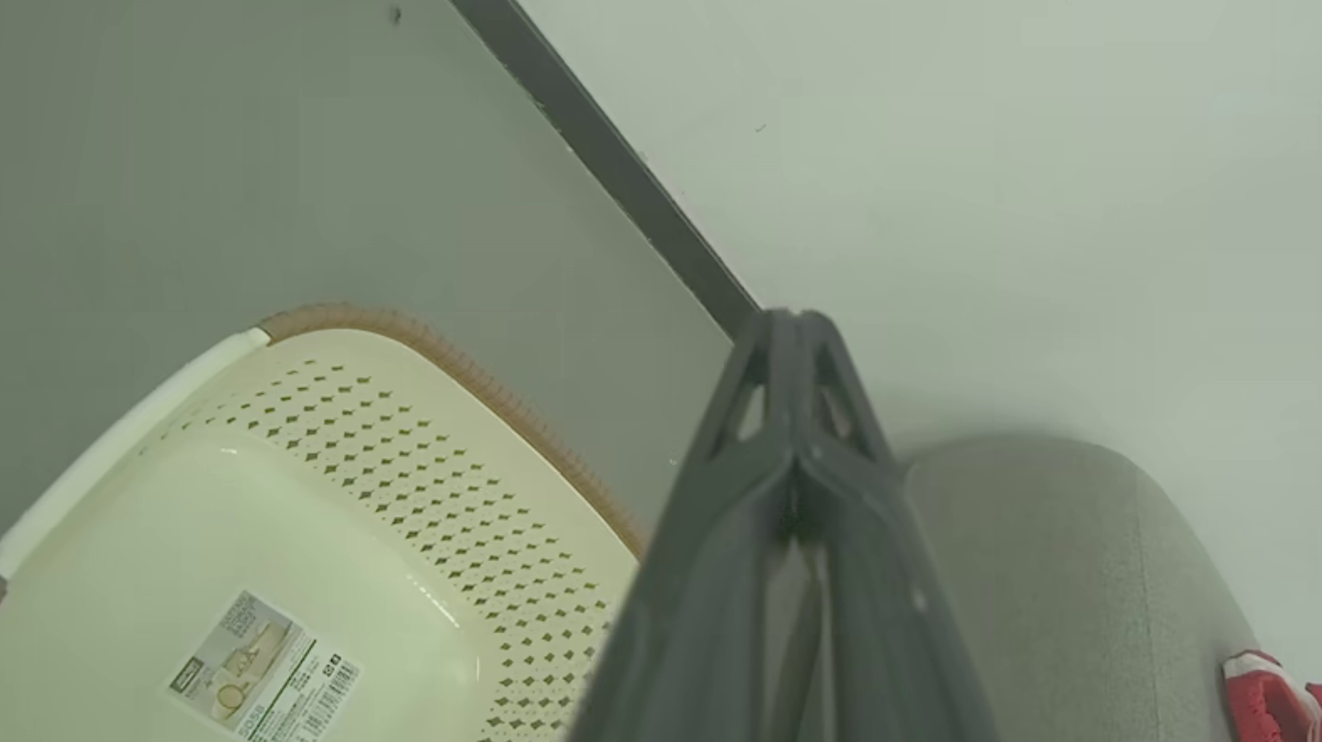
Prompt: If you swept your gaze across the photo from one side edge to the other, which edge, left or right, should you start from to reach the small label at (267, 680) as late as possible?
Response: Right

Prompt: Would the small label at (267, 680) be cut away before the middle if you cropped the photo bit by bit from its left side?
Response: Yes

